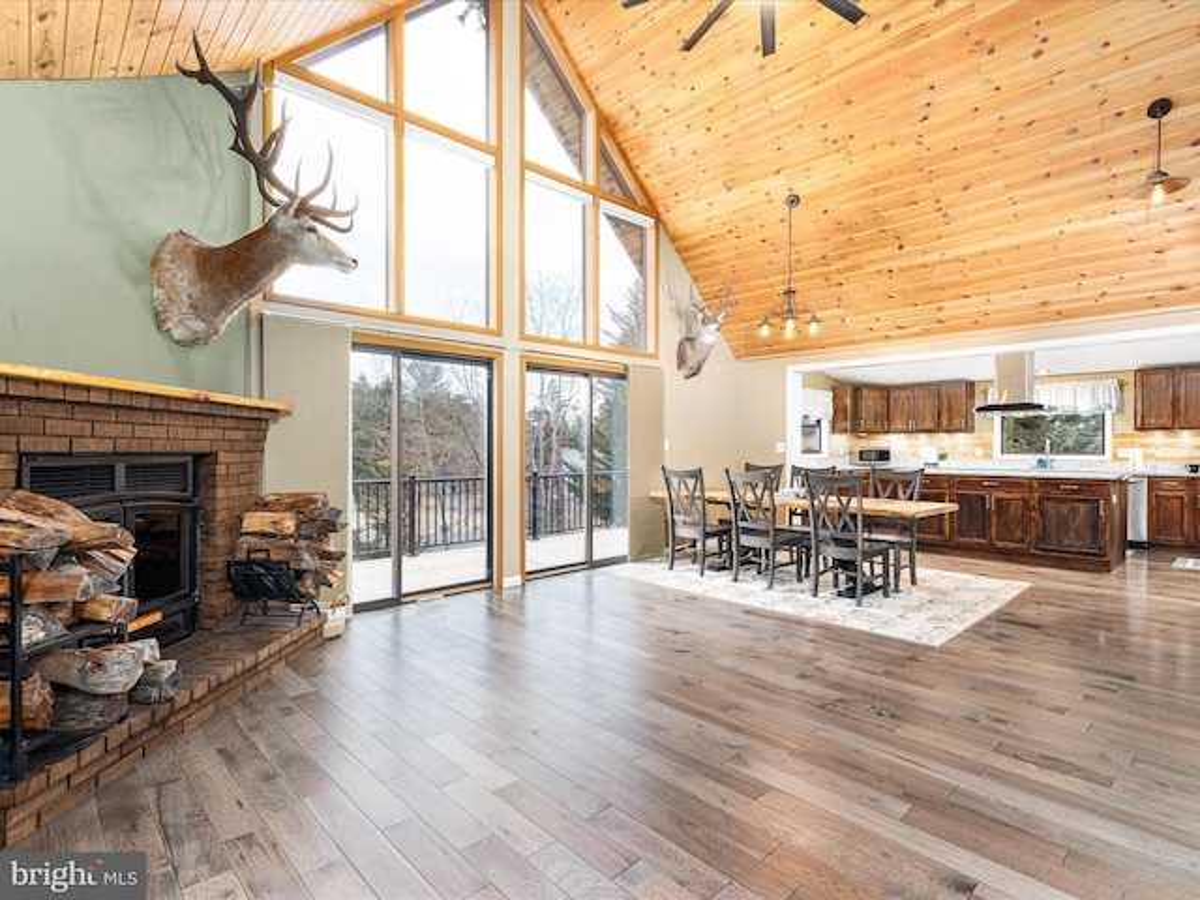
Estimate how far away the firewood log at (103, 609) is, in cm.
219.9
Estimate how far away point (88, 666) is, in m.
2.14
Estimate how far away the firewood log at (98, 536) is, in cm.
220.9
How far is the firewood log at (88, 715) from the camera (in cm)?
217.2
